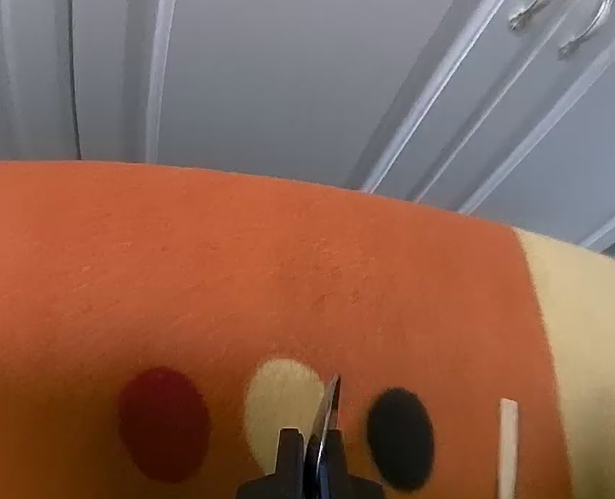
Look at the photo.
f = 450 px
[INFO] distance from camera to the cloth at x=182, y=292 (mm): 149
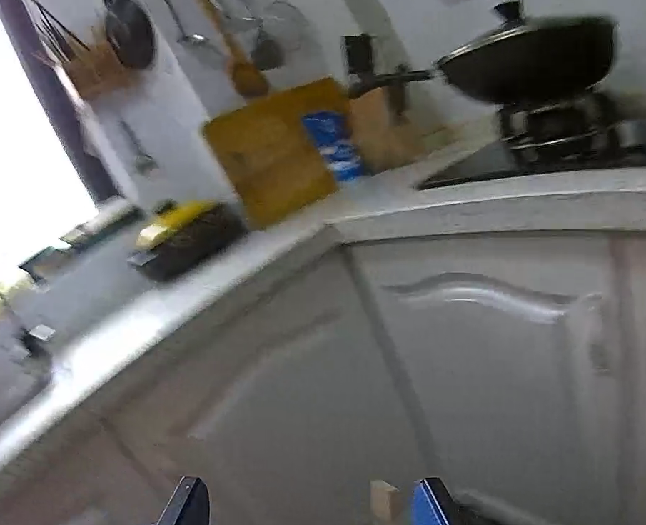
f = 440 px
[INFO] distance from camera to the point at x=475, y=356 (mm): 631
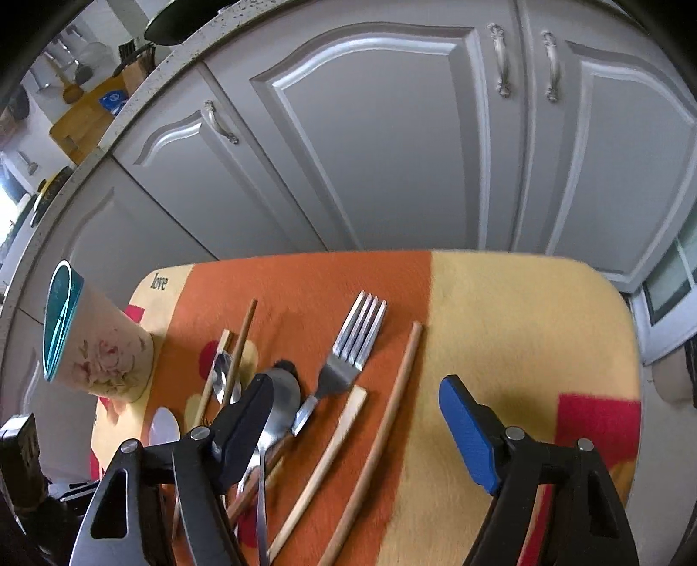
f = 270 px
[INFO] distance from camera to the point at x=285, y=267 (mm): 221
